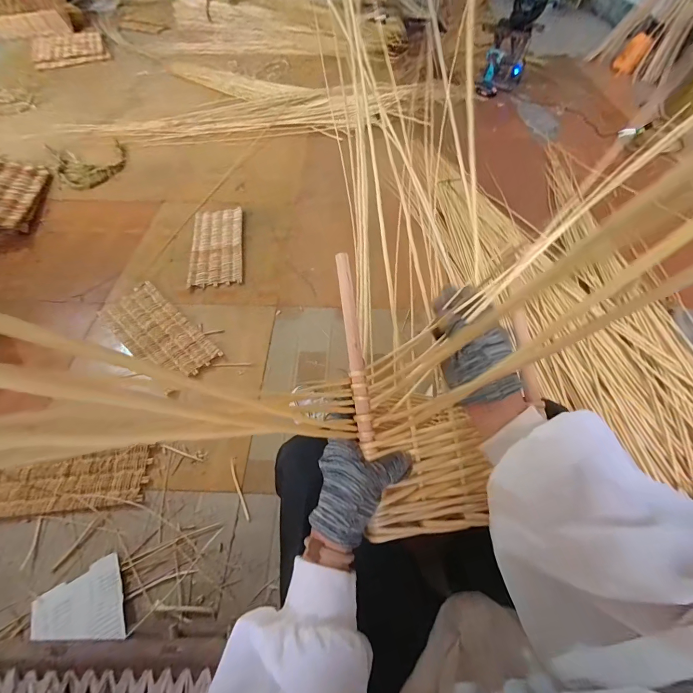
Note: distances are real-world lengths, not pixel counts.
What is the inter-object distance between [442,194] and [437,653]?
1.568 m

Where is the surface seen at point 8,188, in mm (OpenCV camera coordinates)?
(-1522, -711, 1570)

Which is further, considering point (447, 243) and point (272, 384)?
point (447, 243)

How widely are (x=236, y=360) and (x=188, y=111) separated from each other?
6.437ft

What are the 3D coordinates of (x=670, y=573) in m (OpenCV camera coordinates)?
(0.233, 0.163, 0.250)

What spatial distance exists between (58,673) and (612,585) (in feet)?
2.085

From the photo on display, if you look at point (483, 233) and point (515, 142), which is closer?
point (483, 233)

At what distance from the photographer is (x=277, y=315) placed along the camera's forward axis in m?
1.189

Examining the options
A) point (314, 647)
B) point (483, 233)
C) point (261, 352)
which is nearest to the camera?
point (314, 647)

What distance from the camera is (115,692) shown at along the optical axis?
17.43 inches

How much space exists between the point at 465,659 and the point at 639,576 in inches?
8.75

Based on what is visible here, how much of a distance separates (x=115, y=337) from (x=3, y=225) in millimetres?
829

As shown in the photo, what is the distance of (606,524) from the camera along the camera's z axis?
269mm

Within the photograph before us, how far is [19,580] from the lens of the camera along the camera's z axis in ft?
2.564

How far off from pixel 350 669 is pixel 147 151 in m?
2.347

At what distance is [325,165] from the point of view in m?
1.740

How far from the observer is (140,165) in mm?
1825

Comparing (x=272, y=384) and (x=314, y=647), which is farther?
(x=272, y=384)

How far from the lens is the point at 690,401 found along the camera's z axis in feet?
2.776

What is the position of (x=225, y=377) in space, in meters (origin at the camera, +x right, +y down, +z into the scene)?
(-0.349, 0.090, 1.008)

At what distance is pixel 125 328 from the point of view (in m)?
1.146

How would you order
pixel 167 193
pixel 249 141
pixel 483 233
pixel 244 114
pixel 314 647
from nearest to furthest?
1. pixel 314 647
2. pixel 483 233
3. pixel 167 193
4. pixel 249 141
5. pixel 244 114

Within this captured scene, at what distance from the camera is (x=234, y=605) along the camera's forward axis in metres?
0.738
